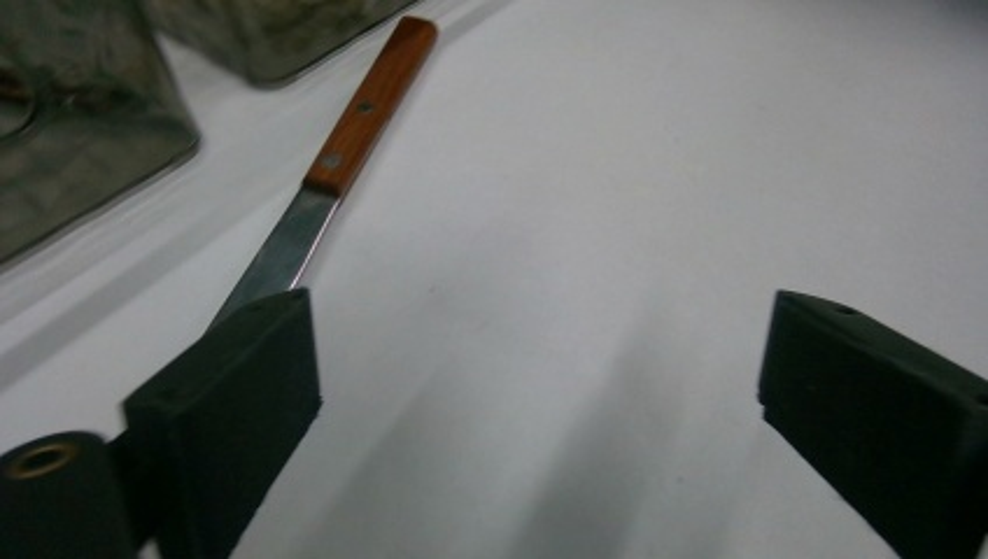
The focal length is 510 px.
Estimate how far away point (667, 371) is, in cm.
14.2
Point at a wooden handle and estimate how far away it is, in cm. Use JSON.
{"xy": [343, 152], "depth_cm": 16.1}
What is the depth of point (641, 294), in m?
0.155
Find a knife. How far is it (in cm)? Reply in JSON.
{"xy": [276, 271], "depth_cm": 14.1}
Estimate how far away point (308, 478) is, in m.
0.117
